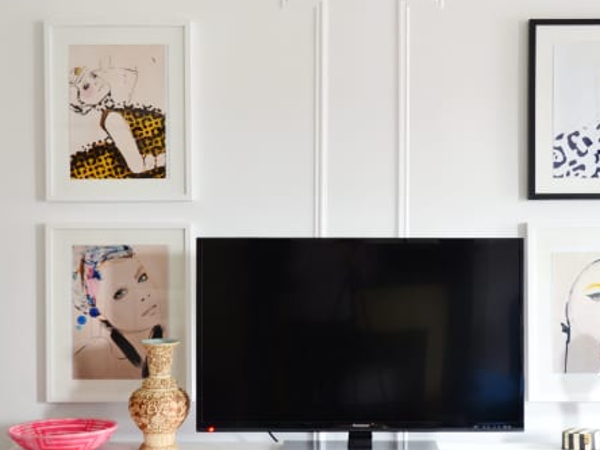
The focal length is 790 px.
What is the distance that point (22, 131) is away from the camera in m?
2.67

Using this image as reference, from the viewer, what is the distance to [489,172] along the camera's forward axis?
259 centimetres

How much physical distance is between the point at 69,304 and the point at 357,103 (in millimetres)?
1149

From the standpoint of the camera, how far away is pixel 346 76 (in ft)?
8.60

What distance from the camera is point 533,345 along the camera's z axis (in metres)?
2.56

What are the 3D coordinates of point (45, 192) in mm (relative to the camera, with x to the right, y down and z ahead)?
(-828, -105, 2654)

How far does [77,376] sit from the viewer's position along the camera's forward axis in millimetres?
2639

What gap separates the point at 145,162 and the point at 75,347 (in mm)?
647

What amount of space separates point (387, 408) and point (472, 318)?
15.1 inches

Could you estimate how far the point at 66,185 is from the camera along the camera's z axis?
104 inches

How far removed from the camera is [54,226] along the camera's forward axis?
264cm

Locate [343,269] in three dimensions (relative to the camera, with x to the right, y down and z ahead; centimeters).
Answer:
(14, 14, 243)

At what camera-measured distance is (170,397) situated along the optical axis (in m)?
2.42

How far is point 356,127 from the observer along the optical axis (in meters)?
2.62

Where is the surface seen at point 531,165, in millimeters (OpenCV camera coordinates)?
(755, -194, 2551)

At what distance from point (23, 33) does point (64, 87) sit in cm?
22

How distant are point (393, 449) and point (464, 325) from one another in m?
0.45

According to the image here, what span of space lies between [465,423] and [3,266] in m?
1.58
